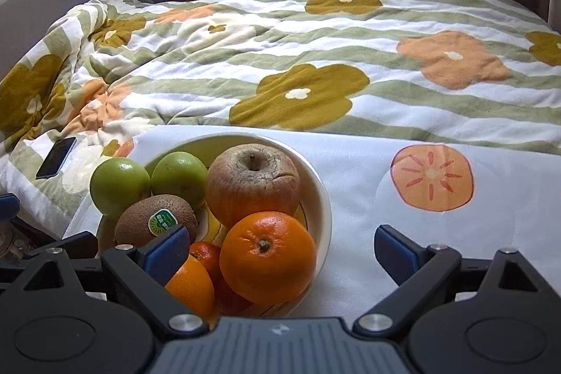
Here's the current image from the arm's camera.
If y counts upward from the bottom of the image, does min(y of the orange located at [269, 252], y of the green apple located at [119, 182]) equal the y of the orange located at [269, 252]?
A) yes B) no
A)
Which would survive longer if the image were gradually cropped from the left: the orange located at [269, 252] or the green apple?
A) the orange B) the green apple
A)
Compared with panning right, does panning the camera left carry less or more chance of the green apple blocking the middle of the view?
A) more B) less
A)
In pixel coordinates with the origin at the top-left and y increasing downward, which has the larger y value: the orange located at [269, 252] or the green apple?
A) the orange B) the green apple
A)
